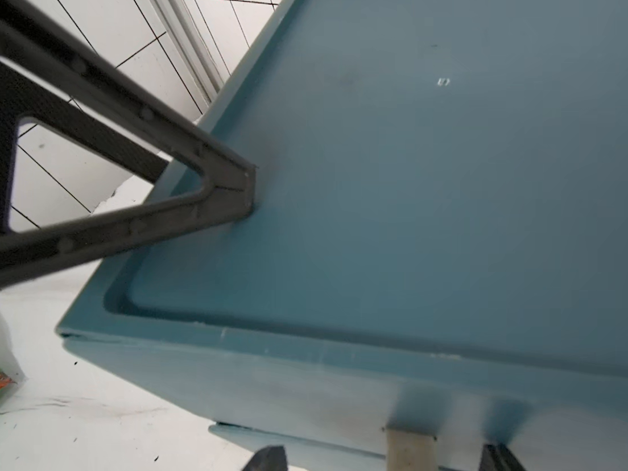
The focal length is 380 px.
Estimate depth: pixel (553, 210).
The image puts pixel (553, 210) at a depth of 8.9 cm.
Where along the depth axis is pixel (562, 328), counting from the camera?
The depth at pixel (562, 328) is 7.3 cm.
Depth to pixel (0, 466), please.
Pixel (0, 466) is at a depth of 37.4 cm.
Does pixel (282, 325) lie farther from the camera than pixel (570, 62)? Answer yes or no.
no
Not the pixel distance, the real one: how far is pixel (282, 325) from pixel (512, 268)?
Straight-line distance, pixel (282, 325) to pixel (512, 268): 5.8 cm.
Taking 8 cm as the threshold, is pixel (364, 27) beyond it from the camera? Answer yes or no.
yes
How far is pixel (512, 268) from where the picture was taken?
The camera is separated from pixel (512, 268) by 8.4 cm.
